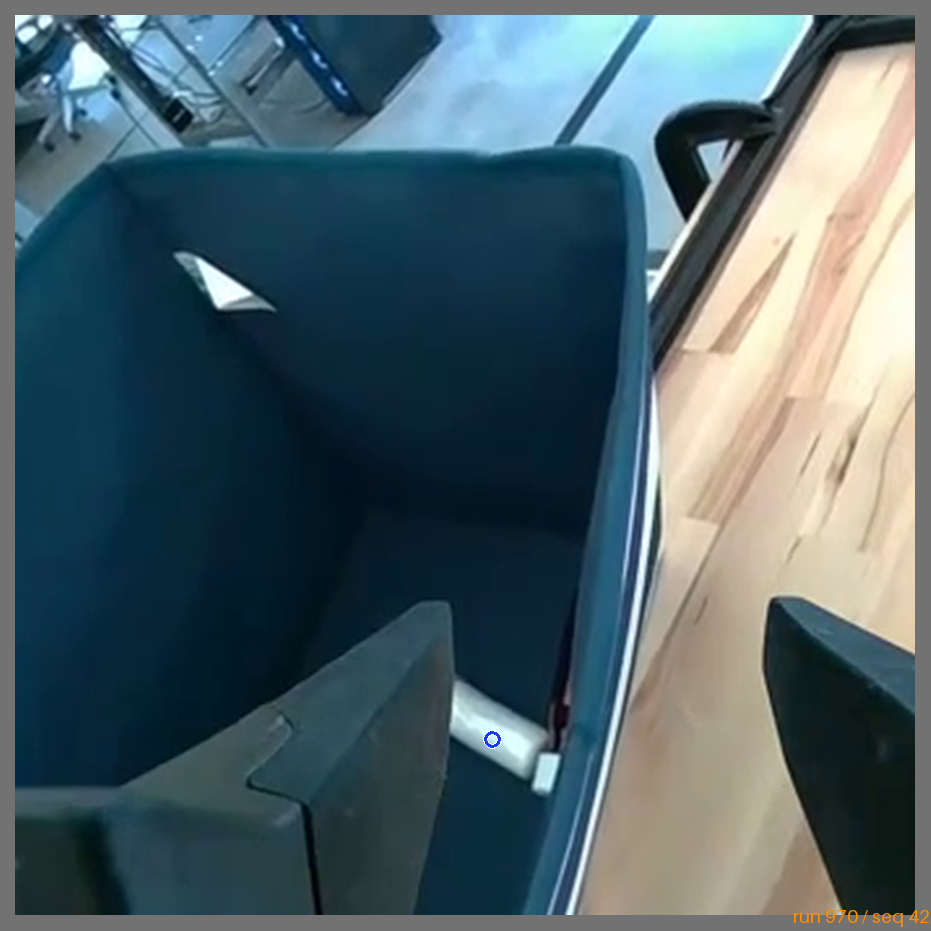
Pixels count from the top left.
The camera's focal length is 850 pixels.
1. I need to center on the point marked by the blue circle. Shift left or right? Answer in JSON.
{"result": "left"}
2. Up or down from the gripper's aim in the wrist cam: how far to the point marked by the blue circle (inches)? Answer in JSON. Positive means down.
{"down_in": 8.3}
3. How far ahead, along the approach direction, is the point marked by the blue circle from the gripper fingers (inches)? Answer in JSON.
{"result_in": 10.4}
